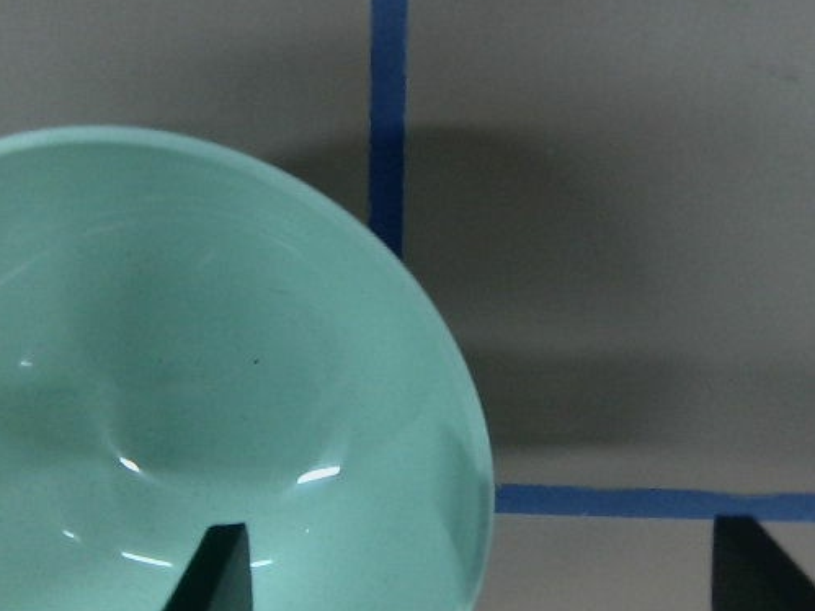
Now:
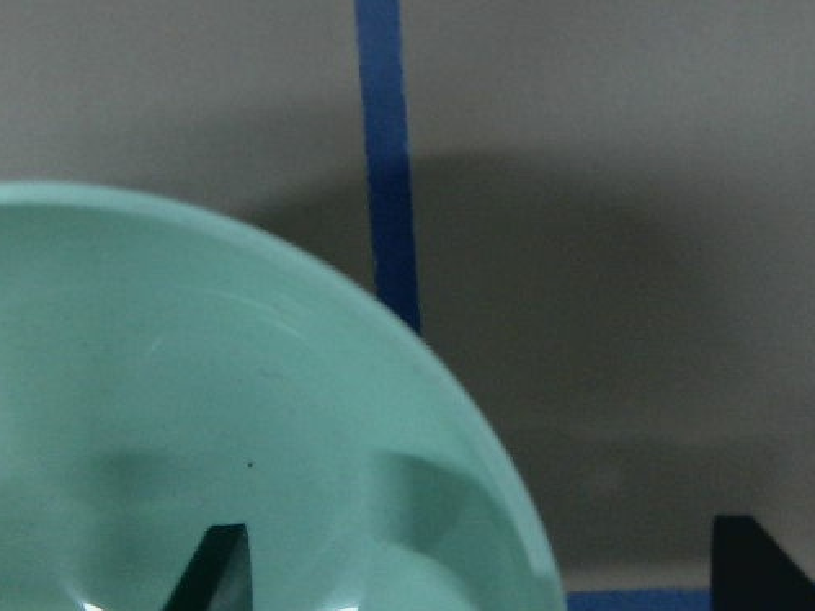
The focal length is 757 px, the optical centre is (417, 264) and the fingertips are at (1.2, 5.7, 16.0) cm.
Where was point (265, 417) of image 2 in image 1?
[274, 324]
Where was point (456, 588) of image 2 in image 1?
[415, 468]
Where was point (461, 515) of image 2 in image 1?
[423, 412]
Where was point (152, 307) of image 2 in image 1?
[189, 228]
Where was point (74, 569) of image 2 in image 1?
[113, 432]
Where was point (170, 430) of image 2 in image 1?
[194, 328]
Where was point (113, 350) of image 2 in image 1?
[158, 259]
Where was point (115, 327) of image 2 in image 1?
[156, 243]
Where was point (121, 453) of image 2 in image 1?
[158, 343]
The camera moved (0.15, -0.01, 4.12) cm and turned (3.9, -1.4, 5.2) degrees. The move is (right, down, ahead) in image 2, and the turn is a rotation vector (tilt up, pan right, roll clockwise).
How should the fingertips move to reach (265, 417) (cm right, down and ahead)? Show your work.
In image 1: (274, 324)
Lens distortion: small
Without the rotation = (274, 324) rotated by (-3.9, 1.4, -5.2) degrees = (300, 388)
Parallax in x = 300 - 265 = 35 px
Pixels from centre = 300 - 417 = -117 px
Depth = (focal length · move right - pixels from centre · move ahead) / parallax = (757 · 0.15 - (-117) · 4.12) / 35 = (113.55 - (-482.04)) / 35 = 595.59 / 35 = 17.0 cm
Right of the camera = (x - centre x) · depth / focal length = (265 - 417) · 17.0 / 757 = -3.4 cm
Down from the camera = (y - centre y) · depth / focal length = (417 - 264) · 17.0 / 757 = 3.4 cm
Offset = (right, down, depth) - fingertips = (-3.4, 3.4, 17.0) - (1.2, 5.7, 16.0) = (-4.6, -2.3, 1.0) cm
Between the fingers? no
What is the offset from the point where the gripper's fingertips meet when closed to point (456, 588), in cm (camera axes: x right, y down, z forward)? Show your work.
In image 1: (415, 468)
Lens distortion: small
Without the rotation = (415, 468) rotated by (-3.9, 1.4, -5.2) degrees = (455, 523)
Parallax in y = 523 - 588 = -65 px
Pixels from centre = 523 - 264 = 259 px
Depth = (focal length · move down - pixels from centre · move ahead) / parallax = (757 · (-0.01) - 259 · 4.12) / (-65) = (-7.57 - 1067.08) / (-65) = -1074.65 / (-65) = 16.5 cm
Right of the camera = (x - centre x) · depth / focal length = (456 - 417) · 16.5 / 757 = 0.9 cm
Down from the camera = (y - centre y) · depth / focal length = (588 - 264) · 16.5 / 757 = 7.1 cm
Offset = (right, down, depth) - fingertips = (0.9, 7.1, 16.5) - (1.2, 5.7, 16.0) = (-0.3, 1.4, 0.5) cm
Between the fingers? maybe
